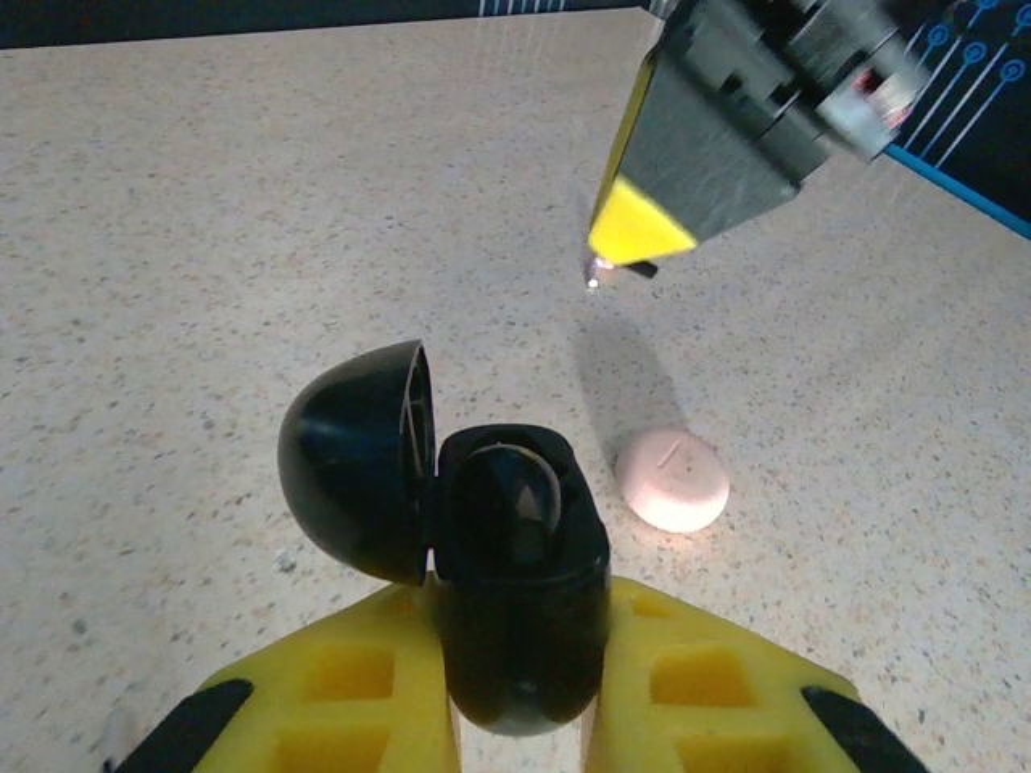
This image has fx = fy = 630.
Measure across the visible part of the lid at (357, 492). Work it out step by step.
Physical size: about 2.5 cm
Edge pixels: (357, 358), (357, 569)
Size in the image = 569 - 358 = 211 px
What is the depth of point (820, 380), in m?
0.356
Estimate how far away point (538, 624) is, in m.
0.062
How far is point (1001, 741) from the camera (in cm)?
23.8
